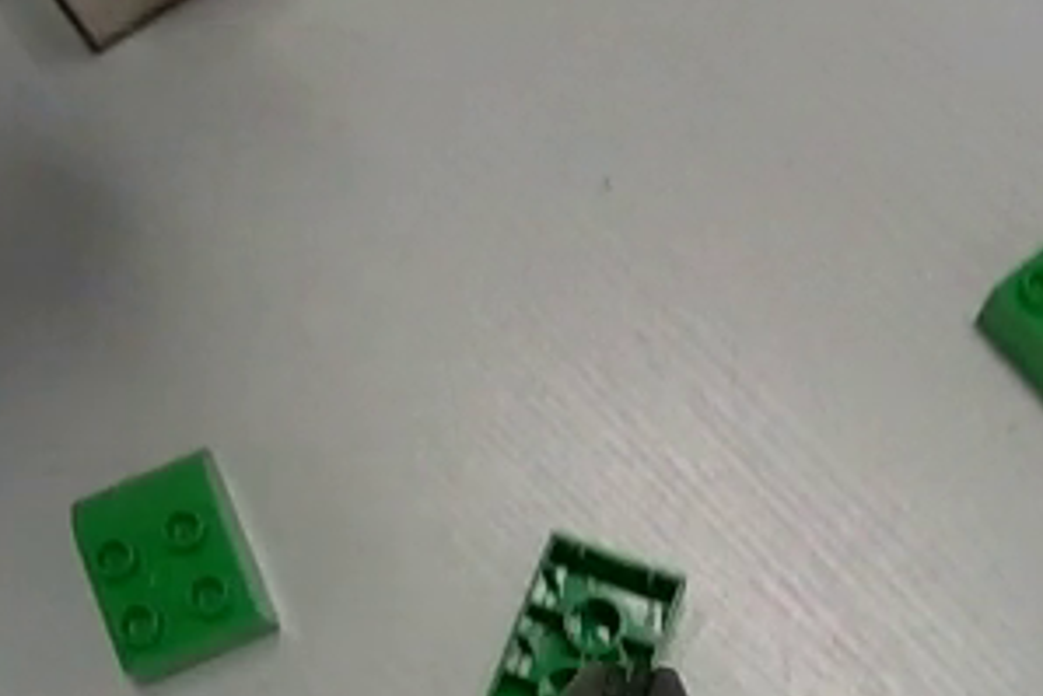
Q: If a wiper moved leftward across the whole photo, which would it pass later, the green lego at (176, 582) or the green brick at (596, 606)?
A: The green lego.
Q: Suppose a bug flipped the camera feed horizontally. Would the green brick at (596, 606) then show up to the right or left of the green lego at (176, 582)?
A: Left.
